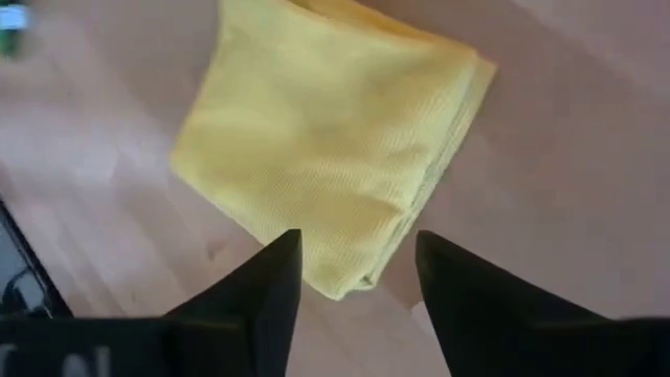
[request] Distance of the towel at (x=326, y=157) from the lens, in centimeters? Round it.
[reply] About 18cm from the camera.
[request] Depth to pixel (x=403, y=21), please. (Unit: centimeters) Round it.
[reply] Maybe 16cm.
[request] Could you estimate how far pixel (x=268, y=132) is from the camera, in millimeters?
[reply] Roughly 204mm.
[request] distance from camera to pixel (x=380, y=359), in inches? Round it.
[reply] Depth: 8in.
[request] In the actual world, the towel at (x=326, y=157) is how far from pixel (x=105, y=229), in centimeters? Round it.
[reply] Straight line: 26cm.
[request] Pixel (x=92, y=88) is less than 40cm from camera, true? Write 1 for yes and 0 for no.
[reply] 1
